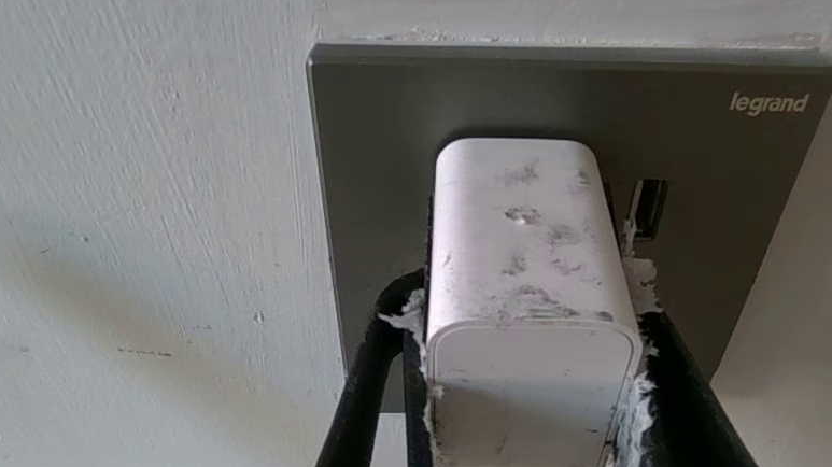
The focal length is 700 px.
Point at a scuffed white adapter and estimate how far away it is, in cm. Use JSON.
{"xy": [532, 336], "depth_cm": 9.4}
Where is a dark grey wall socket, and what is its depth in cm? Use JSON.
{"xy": [694, 121], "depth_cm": 12.0}
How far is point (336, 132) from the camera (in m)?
0.121
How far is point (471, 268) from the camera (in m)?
0.100
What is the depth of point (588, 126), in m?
0.120
